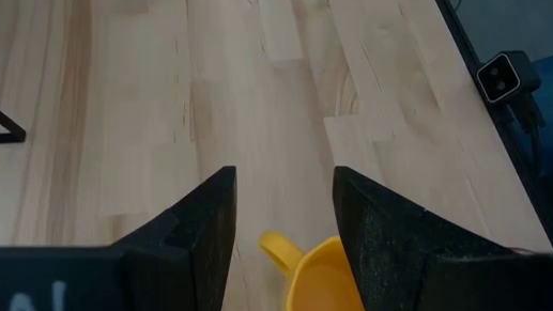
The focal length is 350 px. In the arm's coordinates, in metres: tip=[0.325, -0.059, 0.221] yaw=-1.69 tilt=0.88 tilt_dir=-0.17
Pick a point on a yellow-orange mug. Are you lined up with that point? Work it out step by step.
Yellow-orange mug: at (326, 277)
Spot straight below the gripper: (258, 276)
Offset right in the picture ≈ 0.061 m
Offset up in the picture ≈ -0.001 m
Picture right, in the arm's axes = (cos(yaw), sin(yaw)) = (cos(-1.69), sin(-1.69)) = (-0.119, -0.993)
Picture up, in the arm's axes = (-sin(yaw), cos(yaw)) = (0.993, -0.119)
Move = offset right × picture right + offset up × picture up = 0.061 × (-0.119, -0.993) + (-0.001) × (0.993, -0.119) = (-0.008, -0.060) m
Goal = tip + move = (0.325, -0.059) + (-0.008, -0.060) = (0.317, -0.119) m
Distance to move = √((-0.008)² + (-0.060)²) = 0.061 m
Lined up (within 0.02 m)? 0.061 ≥ 0.02, so no
